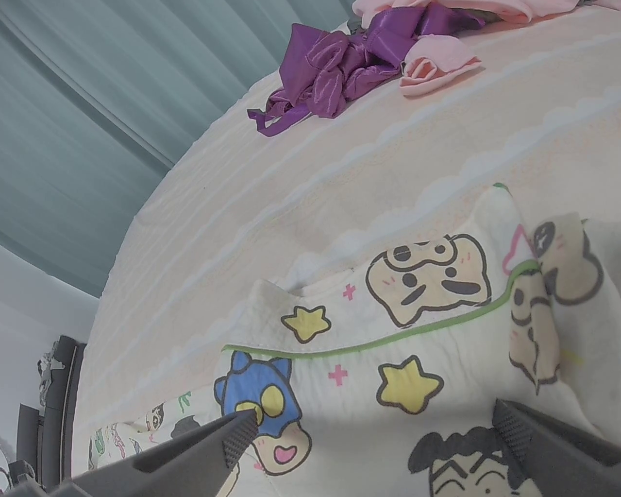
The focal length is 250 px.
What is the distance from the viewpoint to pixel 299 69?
0.840ft

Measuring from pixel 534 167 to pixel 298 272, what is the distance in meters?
0.138

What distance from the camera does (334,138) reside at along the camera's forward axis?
21.9 centimetres

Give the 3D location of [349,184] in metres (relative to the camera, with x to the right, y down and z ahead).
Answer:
(0.025, -0.043, 0.166)

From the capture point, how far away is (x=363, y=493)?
0.061m

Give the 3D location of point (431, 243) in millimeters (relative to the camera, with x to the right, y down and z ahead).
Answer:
(51, -3, 99)

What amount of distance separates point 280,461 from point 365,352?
5.8 centimetres

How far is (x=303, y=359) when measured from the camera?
10.0 centimetres

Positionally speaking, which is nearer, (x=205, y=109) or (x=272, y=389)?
(x=272, y=389)

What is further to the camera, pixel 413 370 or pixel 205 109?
pixel 205 109

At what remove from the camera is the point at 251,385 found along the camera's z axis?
0.099 meters

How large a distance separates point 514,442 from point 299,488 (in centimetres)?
8.1

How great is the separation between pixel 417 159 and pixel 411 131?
3.4 cm

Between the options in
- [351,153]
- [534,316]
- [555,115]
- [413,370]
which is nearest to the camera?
[534,316]

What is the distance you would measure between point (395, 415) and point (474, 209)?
8.6cm

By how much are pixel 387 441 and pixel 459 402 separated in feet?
0.096

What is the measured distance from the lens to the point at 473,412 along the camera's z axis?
0.056 m

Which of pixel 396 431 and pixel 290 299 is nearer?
pixel 396 431

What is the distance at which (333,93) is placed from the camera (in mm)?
237

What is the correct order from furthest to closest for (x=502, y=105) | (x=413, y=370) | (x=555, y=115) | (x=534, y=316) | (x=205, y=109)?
1. (x=205, y=109)
2. (x=502, y=105)
3. (x=555, y=115)
4. (x=413, y=370)
5. (x=534, y=316)

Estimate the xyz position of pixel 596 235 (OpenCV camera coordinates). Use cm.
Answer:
(7.7, -0.7, 4.1)

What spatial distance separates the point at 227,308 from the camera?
0.178 meters

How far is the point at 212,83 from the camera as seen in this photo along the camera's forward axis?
1.178 m
